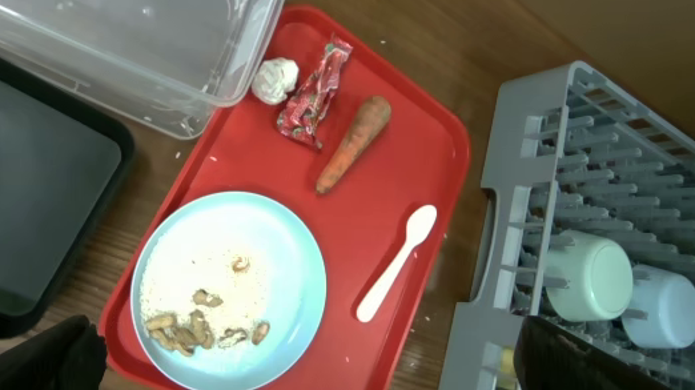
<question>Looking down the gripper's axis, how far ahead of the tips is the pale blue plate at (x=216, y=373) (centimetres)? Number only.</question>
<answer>20.8</answer>
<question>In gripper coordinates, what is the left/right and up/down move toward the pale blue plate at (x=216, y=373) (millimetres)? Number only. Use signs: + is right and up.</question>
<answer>[-86, -256]</answer>
